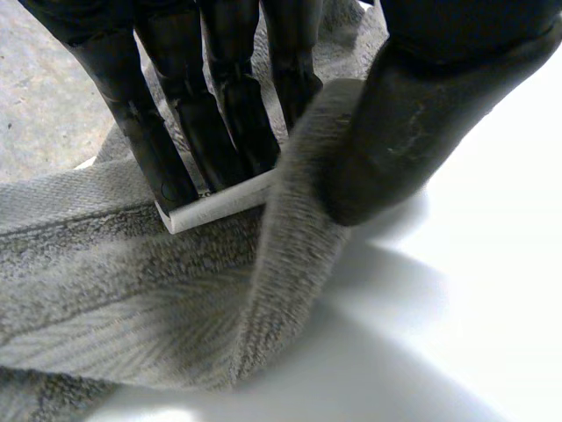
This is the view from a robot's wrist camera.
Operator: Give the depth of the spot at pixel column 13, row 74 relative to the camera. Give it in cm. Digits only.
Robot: 51.4
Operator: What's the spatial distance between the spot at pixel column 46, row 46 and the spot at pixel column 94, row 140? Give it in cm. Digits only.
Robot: 15.2
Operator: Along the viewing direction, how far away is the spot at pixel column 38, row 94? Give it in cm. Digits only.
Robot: 53.6
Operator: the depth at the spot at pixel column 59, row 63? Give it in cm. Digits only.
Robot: 54.3
